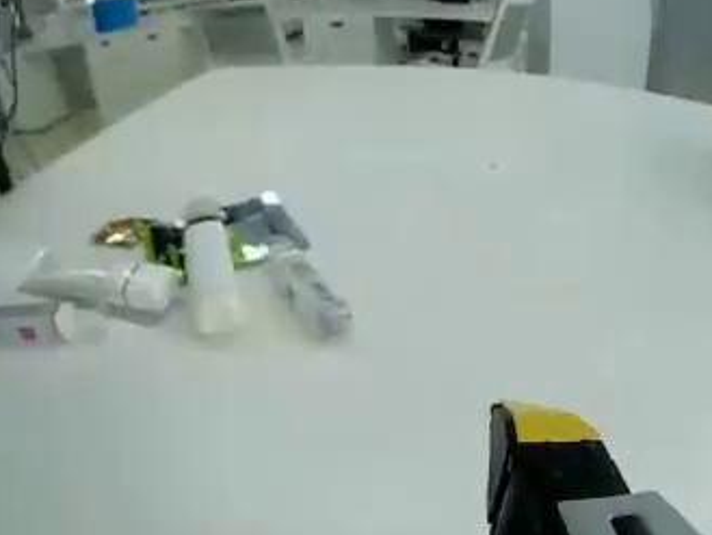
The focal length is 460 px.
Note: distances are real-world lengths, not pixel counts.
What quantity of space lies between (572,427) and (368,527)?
179 mm

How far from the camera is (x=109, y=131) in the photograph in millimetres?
780

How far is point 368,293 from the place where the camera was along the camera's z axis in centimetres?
40.0

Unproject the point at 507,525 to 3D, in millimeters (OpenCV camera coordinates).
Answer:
(35, 52, 81)

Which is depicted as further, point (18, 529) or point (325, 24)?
point (325, 24)

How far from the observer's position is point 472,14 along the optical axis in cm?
221.1

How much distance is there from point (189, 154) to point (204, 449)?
50.8 centimetres

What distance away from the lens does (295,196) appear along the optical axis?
542 mm

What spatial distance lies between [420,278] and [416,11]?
2278 millimetres

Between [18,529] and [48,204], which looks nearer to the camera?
[18,529]

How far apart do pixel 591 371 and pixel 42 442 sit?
0.407 m

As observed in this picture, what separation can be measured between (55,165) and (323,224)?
516 millimetres

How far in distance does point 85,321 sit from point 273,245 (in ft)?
0.648

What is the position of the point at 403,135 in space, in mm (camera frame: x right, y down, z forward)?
(80, -202, 698)

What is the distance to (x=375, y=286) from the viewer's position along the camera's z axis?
0.408 meters

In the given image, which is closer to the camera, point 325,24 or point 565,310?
point 565,310

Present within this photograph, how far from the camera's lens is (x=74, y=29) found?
2522 mm

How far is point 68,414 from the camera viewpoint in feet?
0.902

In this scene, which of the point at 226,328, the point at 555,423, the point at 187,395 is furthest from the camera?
the point at 226,328

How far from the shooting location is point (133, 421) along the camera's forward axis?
0.922 feet

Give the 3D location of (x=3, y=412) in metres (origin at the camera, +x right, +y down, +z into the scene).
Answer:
(-0.258, 0.124, 0.264)

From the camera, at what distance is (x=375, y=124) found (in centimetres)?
73.7

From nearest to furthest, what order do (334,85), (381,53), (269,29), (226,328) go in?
1. (226,328)
2. (334,85)
3. (269,29)
4. (381,53)
